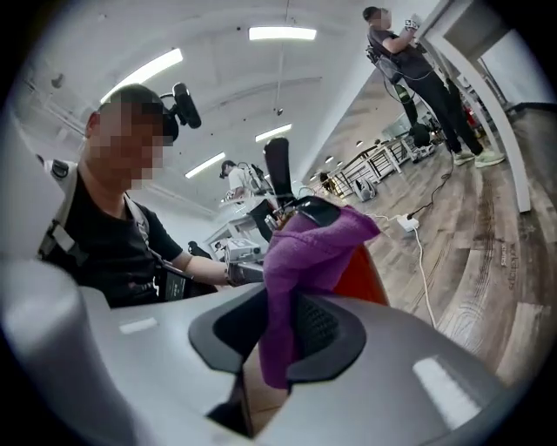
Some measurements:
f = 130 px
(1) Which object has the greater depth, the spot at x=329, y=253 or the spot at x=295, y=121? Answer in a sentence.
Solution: From the camera's viewpoint, the farther of the spot at x=329, y=253 and the spot at x=295, y=121 is the spot at x=295, y=121.
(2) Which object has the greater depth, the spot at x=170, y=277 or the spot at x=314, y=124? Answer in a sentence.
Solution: From the camera's viewpoint, the farther of the spot at x=170, y=277 and the spot at x=314, y=124 is the spot at x=314, y=124.
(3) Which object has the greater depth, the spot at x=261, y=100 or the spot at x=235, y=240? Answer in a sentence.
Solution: From the camera's viewpoint, the farther of the spot at x=261, y=100 and the spot at x=235, y=240 is the spot at x=261, y=100.
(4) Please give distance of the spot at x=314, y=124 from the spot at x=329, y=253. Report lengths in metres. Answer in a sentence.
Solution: The spot at x=314, y=124 and the spot at x=329, y=253 are 5.54 meters apart.
